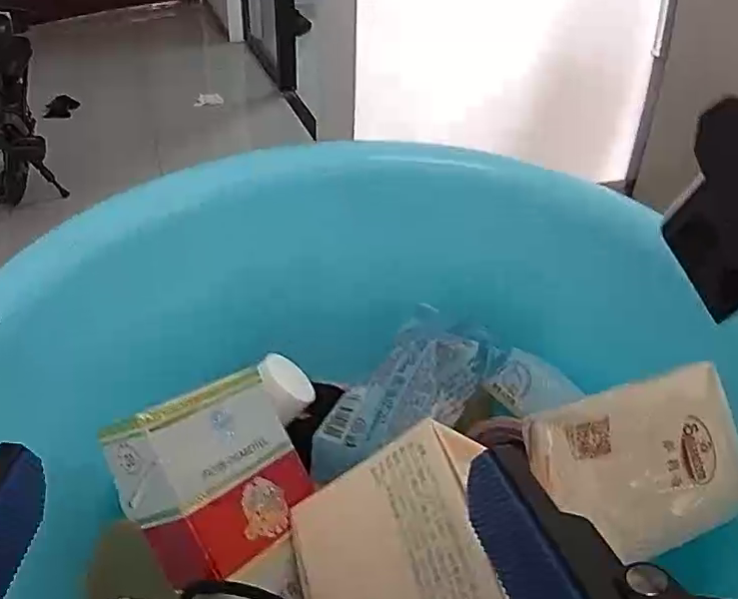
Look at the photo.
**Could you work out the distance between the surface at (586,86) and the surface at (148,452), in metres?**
1.700 m

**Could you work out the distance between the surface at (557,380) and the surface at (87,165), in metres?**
2.006 m

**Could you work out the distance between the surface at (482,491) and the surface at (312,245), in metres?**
0.167 m

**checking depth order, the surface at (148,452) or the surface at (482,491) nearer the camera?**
The surface at (482,491)

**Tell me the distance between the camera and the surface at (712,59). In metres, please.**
1.381 m

